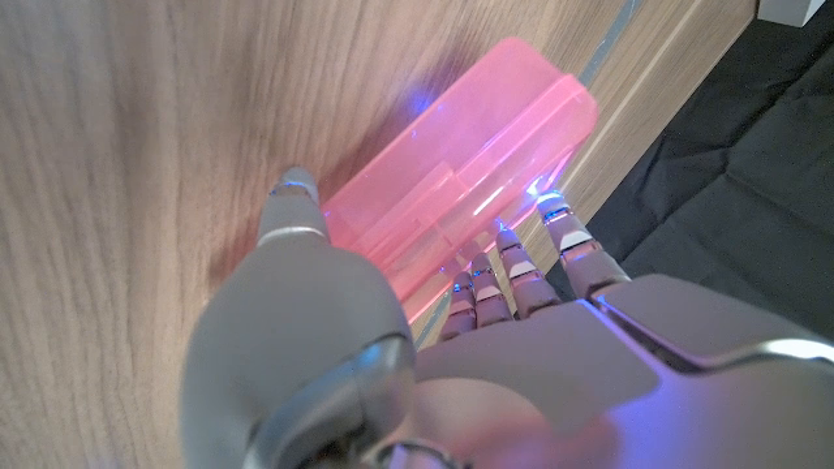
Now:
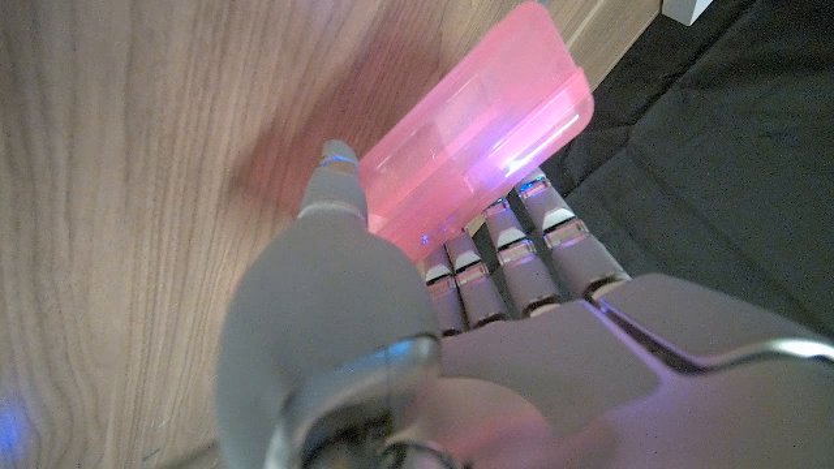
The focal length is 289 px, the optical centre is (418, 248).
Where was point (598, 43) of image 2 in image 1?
[680, 67]
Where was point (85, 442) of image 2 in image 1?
out of view
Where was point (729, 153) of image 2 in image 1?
out of view
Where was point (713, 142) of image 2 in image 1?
out of view
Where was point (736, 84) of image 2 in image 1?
out of view
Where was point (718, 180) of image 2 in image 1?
out of view
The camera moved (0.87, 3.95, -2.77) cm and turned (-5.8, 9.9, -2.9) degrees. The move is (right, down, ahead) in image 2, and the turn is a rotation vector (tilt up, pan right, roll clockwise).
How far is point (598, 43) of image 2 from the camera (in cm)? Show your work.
Same point in image 1: (680, 67)
Lens distortion: small, but non-square pixels can throw off triangulation
Estimated depth ≈ 37.0 cm
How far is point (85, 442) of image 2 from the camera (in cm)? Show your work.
Same point in image 1: out of view, so can't triangulate
Estimated depth ≈ 30.9 cm
